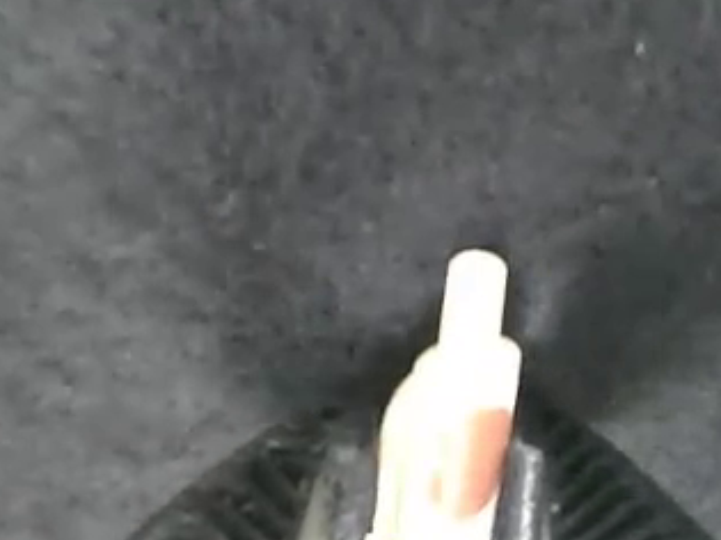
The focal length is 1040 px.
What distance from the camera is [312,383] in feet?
0.392

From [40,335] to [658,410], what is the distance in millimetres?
70

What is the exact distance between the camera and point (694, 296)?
0.358 feet

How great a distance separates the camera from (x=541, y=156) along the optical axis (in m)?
0.102

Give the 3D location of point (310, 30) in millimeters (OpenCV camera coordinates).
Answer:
(-5, -22, 97)

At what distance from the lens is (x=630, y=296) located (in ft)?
0.361

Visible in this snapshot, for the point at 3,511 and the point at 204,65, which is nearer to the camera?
the point at 204,65

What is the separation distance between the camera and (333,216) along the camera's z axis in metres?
0.107

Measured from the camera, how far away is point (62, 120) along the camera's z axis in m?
0.103

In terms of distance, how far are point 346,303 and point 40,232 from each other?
32 mm

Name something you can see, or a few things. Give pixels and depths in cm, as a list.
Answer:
- cream-yellow pen (433, 522): 12.0 cm

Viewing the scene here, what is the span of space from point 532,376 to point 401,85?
3.8cm

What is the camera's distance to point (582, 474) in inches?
4.50

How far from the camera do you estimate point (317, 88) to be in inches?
3.92

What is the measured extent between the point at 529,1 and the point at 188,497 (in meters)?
0.060

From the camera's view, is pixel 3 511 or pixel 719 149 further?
pixel 3 511

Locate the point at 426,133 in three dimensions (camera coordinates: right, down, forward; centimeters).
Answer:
(0.6, -1.3, 10.1)

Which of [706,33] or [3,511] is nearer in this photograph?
[706,33]
